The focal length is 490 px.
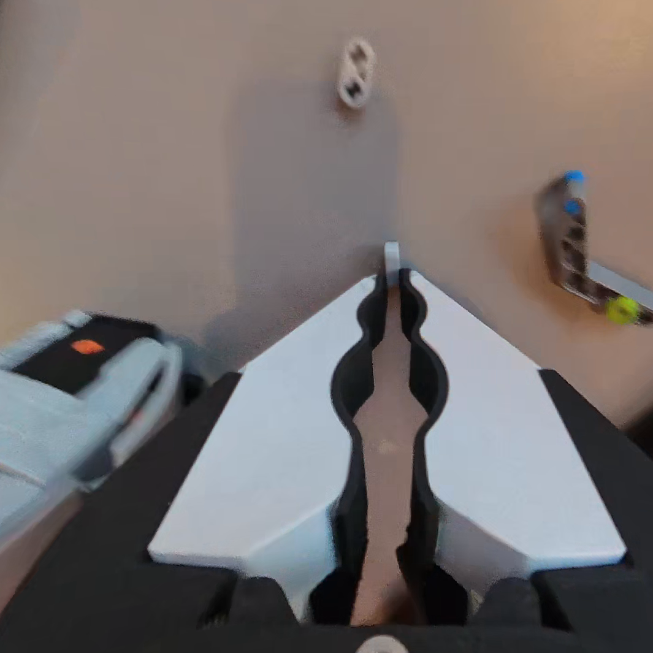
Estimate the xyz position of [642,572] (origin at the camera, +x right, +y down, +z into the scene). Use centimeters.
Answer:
(4.0, 3.1, 5.7)

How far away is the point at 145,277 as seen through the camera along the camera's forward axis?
0.176 meters

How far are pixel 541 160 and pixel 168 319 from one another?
0.132 meters

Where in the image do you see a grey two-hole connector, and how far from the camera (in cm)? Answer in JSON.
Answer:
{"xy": [355, 72], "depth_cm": 12.7}

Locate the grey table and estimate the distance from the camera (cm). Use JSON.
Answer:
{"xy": [637, 21], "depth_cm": 10.8}

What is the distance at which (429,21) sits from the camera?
121mm

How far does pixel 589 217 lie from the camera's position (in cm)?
13.0

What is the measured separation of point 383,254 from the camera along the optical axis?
0.151 meters

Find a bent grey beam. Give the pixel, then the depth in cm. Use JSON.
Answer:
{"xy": [589, 263], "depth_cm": 13.0}

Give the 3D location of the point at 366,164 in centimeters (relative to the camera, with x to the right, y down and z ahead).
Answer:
(1.3, -4.7, 14.0)

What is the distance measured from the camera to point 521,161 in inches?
5.06

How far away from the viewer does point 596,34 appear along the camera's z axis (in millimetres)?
111

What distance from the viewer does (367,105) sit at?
0.134 meters

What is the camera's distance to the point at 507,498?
0.068 meters
